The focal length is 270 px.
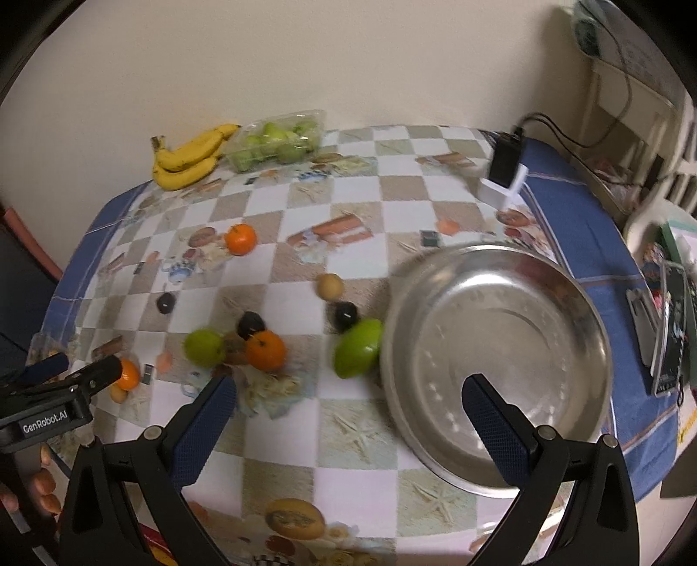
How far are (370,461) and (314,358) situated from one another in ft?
0.34

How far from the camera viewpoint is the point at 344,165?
15.41 inches

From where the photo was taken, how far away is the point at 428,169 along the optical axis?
366mm

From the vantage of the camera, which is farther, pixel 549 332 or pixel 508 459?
pixel 549 332

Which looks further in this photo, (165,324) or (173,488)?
(165,324)

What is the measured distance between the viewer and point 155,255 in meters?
0.35

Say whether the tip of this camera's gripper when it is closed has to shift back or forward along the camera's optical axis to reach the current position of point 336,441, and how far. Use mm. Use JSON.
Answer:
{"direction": "forward", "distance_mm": 70}

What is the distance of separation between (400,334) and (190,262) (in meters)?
0.30

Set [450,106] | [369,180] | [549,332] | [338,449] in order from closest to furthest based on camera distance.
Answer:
[338,449], [549,332], [369,180], [450,106]

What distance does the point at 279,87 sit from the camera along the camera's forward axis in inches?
15.48

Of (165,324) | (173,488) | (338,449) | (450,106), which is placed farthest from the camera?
(450,106)

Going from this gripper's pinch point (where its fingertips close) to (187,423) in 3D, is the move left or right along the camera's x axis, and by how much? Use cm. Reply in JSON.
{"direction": "left", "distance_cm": 5.2}

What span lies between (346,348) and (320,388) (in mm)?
49

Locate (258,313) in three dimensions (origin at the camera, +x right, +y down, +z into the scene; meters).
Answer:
(-0.095, 0.015, 0.272)

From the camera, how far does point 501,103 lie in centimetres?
37.5

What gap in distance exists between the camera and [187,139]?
46.2cm

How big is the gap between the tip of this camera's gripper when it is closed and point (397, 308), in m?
0.10

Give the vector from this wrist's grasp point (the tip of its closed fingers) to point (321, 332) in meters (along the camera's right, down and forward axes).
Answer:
(-0.026, -0.005, 0.124)

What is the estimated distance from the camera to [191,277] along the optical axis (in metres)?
0.31

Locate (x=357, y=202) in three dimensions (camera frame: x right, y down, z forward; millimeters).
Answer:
(14, -130, 340)

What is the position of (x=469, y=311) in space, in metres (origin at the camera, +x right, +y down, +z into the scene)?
(0.119, 0.012, 0.242)

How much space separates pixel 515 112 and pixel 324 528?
2.418 feet

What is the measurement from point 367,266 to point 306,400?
15.1cm

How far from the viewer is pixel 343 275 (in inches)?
11.14

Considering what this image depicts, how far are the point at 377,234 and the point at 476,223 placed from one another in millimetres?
129

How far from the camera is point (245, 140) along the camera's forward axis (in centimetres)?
43.5

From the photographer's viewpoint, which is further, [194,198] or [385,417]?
[194,198]
